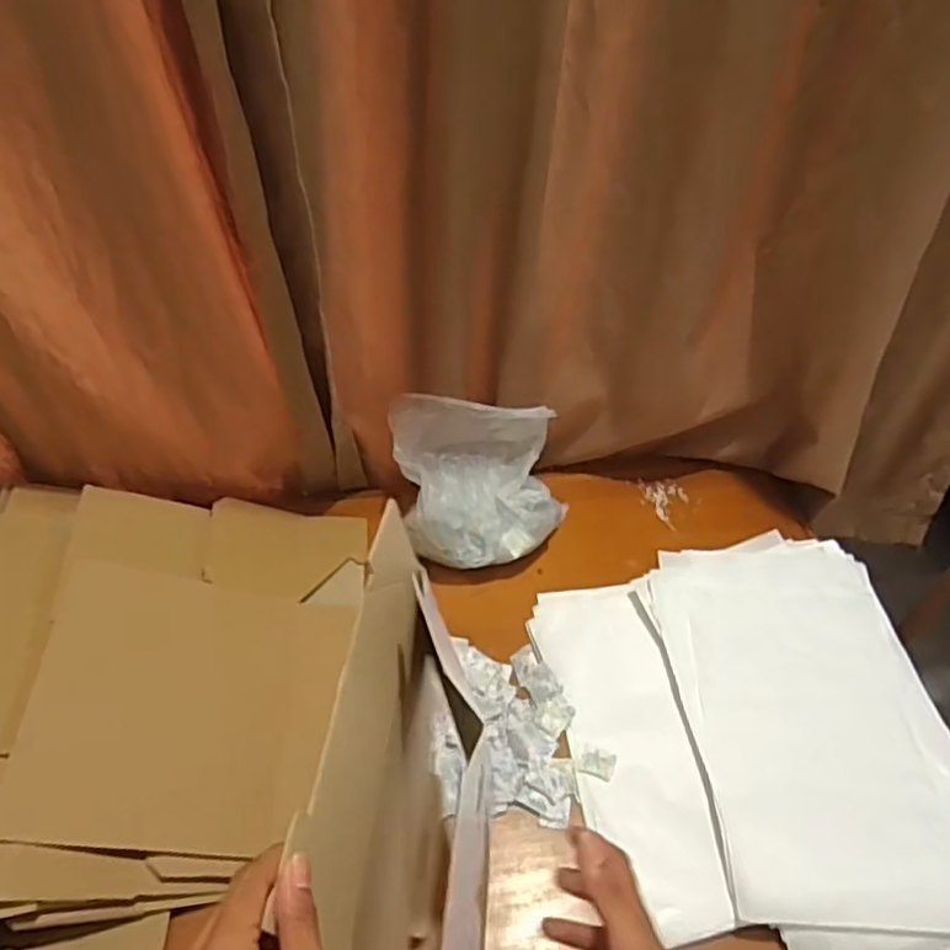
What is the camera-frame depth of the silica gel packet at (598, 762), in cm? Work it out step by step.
Opposite edges: (575, 758), (614, 771)
Physical size across the line of sight ≈ 4.1 cm
Apparent size = √((614 - 575)² + (771 - 758)²) = 41 px
Focal length ≈ 760 px
Distance = focal length × physical size / apparent size = 760 × 4.1 / 41 = 76.0 cm
